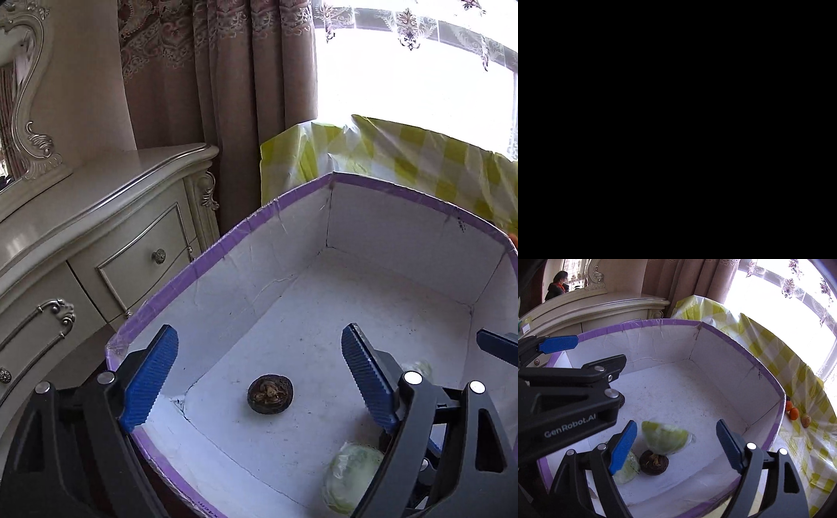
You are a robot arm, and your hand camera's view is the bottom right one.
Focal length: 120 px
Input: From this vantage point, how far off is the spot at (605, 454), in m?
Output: 0.064 m
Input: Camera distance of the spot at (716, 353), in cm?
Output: 26.4 cm
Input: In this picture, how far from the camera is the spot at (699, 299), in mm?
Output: 237 mm
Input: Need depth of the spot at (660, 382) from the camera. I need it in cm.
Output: 26.3 cm
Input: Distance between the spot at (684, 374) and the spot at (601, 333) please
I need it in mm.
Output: 204 mm
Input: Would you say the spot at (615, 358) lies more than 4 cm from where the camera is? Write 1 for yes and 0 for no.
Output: 1
